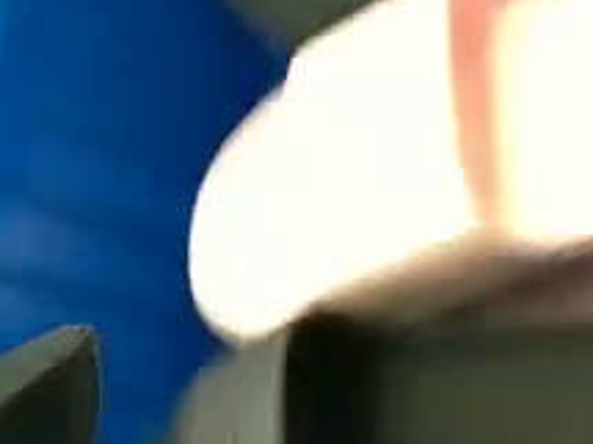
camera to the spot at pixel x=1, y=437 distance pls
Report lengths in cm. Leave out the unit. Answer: 8.2
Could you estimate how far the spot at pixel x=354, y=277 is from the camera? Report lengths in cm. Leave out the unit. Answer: 26.8
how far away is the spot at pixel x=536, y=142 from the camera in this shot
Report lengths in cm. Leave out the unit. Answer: 25.8
